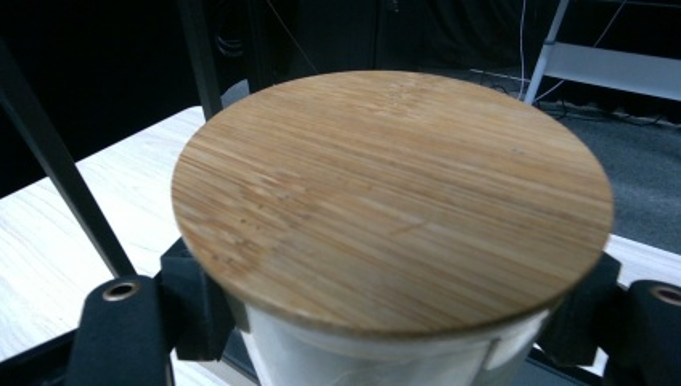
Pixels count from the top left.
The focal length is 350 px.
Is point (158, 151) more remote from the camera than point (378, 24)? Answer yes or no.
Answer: no
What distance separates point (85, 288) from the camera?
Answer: 0.28 m
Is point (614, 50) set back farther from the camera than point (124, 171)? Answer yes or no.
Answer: yes
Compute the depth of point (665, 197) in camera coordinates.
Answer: 1.34 m
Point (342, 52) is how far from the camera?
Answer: 1.54 m
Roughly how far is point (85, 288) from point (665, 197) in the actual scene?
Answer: 1.81 m
